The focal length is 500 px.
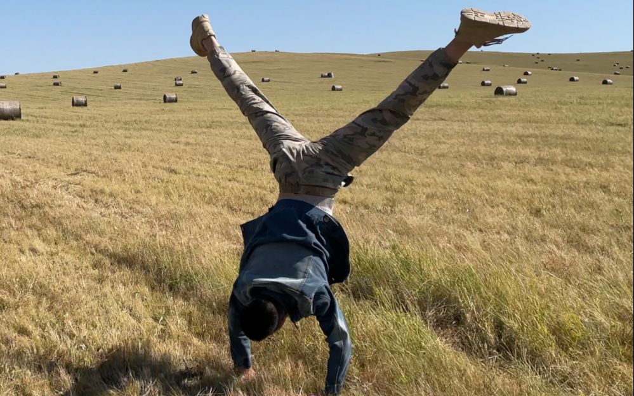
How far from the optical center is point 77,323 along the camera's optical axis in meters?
3.58

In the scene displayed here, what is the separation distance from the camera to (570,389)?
2709 millimetres

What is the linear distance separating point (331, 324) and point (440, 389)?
2.27ft

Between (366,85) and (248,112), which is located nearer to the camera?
(248,112)

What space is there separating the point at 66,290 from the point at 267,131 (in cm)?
221

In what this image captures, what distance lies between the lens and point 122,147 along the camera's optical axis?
1316 cm

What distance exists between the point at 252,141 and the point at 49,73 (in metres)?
56.8

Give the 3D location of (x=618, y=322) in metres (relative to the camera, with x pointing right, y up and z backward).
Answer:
(1.95, -0.80, -3.26)

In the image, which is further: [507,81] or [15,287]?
[507,81]

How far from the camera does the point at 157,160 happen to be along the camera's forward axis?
1119cm

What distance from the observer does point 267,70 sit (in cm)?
6122

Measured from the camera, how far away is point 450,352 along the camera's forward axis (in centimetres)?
302

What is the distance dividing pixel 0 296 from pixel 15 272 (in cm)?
50

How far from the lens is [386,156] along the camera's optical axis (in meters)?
12.6

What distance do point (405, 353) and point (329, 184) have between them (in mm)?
1092

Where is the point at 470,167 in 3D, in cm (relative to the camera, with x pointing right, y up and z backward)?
(332, 66, -1087)

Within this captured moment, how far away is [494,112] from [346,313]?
66.7 ft

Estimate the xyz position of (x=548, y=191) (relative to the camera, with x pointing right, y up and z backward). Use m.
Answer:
(3.83, 0.11, -8.34)

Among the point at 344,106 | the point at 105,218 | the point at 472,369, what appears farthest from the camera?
the point at 344,106

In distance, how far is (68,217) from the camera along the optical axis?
20.7ft

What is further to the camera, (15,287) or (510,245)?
(510,245)

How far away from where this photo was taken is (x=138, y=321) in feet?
11.9

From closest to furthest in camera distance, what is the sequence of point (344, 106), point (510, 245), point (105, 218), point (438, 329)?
1. point (438, 329)
2. point (510, 245)
3. point (105, 218)
4. point (344, 106)
